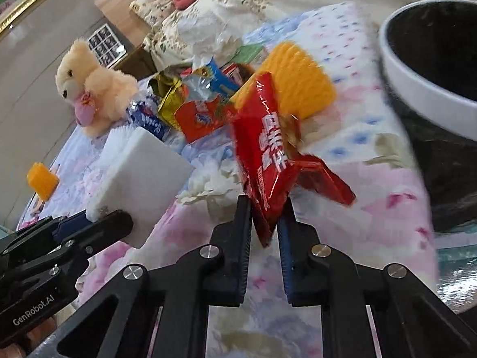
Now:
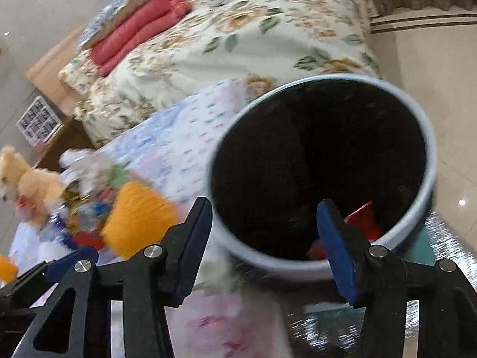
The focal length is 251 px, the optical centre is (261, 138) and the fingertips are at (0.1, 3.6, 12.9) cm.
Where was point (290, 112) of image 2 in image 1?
[437, 24]
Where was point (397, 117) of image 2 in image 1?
out of view
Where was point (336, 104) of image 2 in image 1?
out of view
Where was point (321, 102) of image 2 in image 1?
[464, 22]
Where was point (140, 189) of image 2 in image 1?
[299, 51]
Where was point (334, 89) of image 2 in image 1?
[476, 12]
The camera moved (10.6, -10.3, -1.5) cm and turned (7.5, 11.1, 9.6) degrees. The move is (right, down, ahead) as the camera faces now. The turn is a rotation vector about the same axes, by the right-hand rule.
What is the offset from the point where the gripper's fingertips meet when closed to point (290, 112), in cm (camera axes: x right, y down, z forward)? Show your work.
Same point in image 1: (437, 24)
Lens distortion: too large to triangulate
Depth by eye ≈ 28.7 cm
Right of the camera = (x − centre x) × depth ÷ focal length = (290 − 261) × 28.7 ÷ 251 = 3.3 cm
Down from the camera = (y − centre y) × depth ÷ focal length = (112 − 138) × 28.7 ÷ 251 = -3.0 cm
From the fingertips = (right, down, depth) − fingertips = (3.3, -3.0, 28.7) − (0.1, 3.6, 12.9) = (3.2, -6.6, 15.8) cm
Between the fingers? no
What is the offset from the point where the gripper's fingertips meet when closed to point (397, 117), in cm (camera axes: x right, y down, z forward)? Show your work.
Same point in image 1: out of view, so can't triangulate
Depth by eye ≈ 21.4 cm
Right of the camera ≈ 13.0 cm
Down from the camera ≈ -2.0 cm
From the fingertips = (right, down, depth) − fingertips = (13.0, -2.0, 21.4) − (0.1, 3.6, 12.9) = (12.9, -5.6, 8.5) cm
Between the fingers? no
